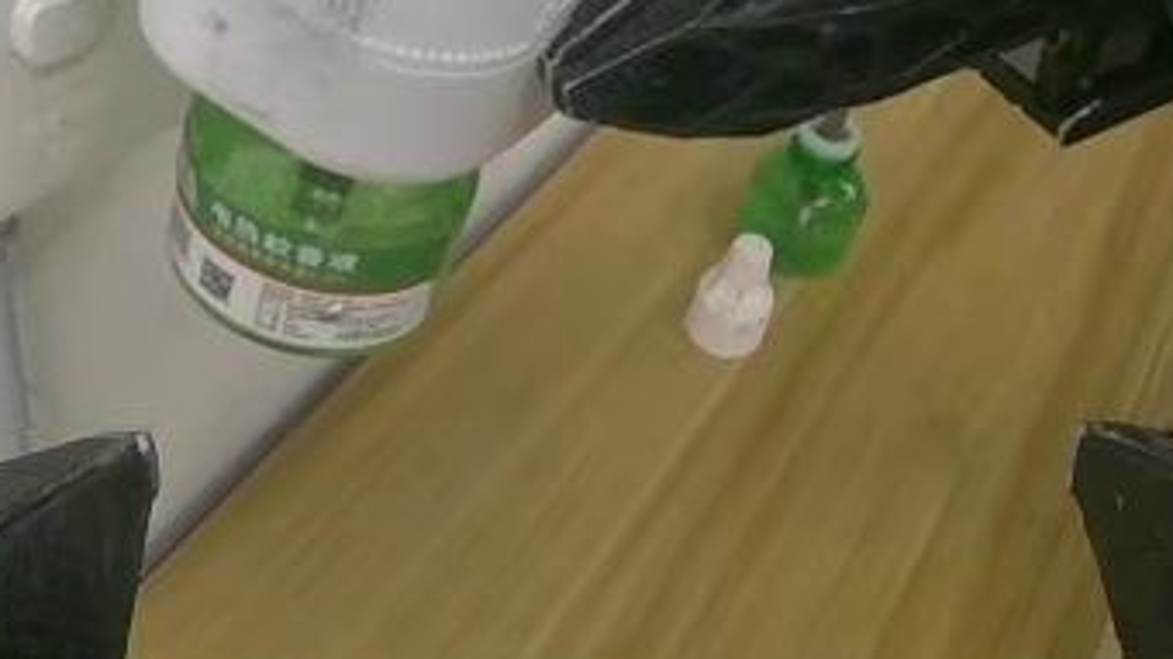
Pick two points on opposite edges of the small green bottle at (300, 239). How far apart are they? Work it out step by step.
Actual size ~ 3.8 cm
Endpoints: (174, 204), (440, 279)
Size in the image = sqrt((440 - 174)**2 + (279 - 204)**2) = 276 px
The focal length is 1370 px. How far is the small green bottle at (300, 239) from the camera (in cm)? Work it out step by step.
Depth = focal length * actual size / size in the image = 1370 * 3.8 / 276 = 18.9 cm
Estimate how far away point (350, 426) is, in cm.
41.3
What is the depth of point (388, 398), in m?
0.421
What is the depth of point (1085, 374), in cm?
47.3
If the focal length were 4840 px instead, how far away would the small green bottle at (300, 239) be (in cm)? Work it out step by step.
Depth = focal length * actual size / size in the image = 4840 * 3.8 / 276 = 66.6 cm
